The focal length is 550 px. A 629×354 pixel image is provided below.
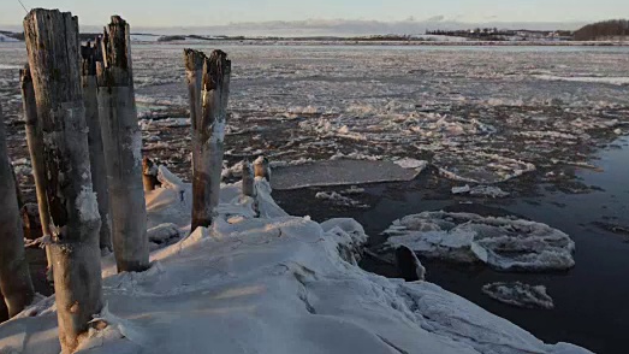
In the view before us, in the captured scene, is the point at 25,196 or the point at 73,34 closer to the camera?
the point at 73,34

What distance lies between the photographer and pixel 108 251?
6.92 meters

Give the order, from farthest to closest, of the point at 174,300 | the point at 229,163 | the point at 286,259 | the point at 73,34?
the point at 229,163 > the point at 286,259 > the point at 174,300 > the point at 73,34

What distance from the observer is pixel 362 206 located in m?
10.7

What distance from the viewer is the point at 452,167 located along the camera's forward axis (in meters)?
13.4

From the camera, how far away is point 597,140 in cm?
1657

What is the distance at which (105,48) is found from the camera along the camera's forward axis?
17.6 feet

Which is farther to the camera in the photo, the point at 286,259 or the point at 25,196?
the point at 25,196

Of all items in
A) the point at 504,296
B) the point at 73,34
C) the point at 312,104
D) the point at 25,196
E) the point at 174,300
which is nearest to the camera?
the point at 73,34

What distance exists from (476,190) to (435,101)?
13567mm

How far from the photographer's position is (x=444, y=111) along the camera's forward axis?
854 inches

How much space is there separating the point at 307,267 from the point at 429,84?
26766 mm

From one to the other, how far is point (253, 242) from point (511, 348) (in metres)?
2.97

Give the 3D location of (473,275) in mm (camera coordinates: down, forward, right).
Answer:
(1417, 7946, 2294)

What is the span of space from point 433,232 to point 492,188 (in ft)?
10.4

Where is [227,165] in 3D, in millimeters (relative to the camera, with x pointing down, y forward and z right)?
(-280, 13268, -2117)

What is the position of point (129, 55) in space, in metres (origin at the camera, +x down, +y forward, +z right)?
(-1.20, 5.38, -1.84)

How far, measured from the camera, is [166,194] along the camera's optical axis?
9229 mm

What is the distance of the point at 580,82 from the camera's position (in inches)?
1274

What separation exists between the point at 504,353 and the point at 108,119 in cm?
451

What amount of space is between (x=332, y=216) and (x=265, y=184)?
140 cm

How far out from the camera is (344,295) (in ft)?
17.9

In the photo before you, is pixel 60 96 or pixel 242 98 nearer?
pixel 60 96
